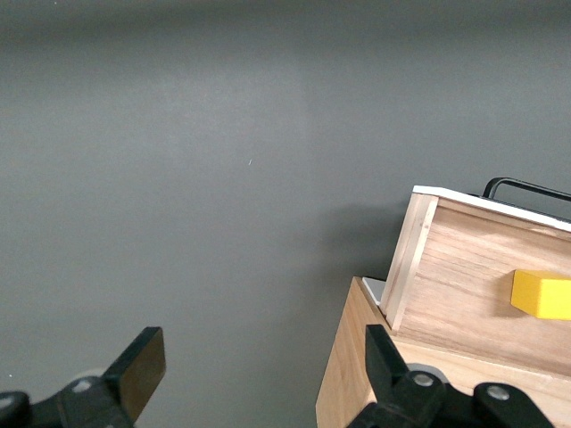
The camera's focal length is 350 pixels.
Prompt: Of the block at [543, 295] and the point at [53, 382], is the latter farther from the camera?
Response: yes

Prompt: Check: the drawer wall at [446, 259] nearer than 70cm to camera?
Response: yes

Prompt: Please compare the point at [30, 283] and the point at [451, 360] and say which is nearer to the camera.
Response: the point at [451, 360]

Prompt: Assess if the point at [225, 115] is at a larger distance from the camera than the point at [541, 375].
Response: yes

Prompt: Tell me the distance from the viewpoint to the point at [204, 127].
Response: about 54.1cm

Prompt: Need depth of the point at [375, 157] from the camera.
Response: about 54.6cm

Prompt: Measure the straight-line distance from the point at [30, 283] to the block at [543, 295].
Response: about 76.7cm

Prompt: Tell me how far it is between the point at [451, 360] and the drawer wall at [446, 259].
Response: about 12.2cm

